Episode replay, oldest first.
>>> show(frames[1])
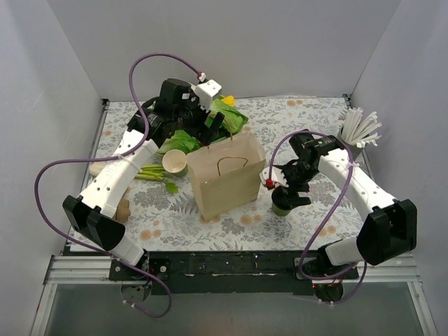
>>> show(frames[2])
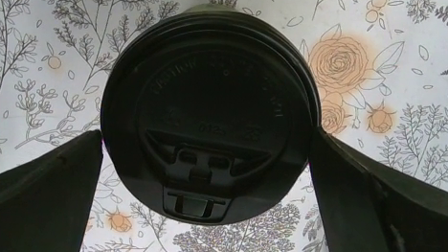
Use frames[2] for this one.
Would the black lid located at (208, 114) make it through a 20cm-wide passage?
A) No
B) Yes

B)

